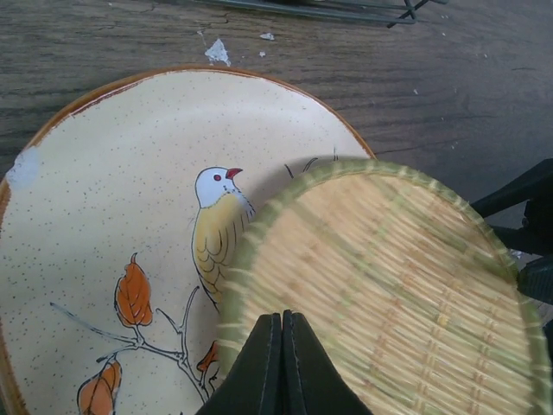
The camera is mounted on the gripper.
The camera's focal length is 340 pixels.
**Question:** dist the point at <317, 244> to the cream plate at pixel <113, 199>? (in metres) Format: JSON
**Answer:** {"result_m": 0.095}

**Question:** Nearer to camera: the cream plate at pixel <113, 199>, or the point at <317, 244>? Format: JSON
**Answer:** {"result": "cream plate at pixel <113, 199>"}

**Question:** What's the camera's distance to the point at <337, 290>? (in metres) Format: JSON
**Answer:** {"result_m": 0.169}

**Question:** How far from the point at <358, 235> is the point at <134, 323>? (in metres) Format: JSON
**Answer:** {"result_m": 0.115}

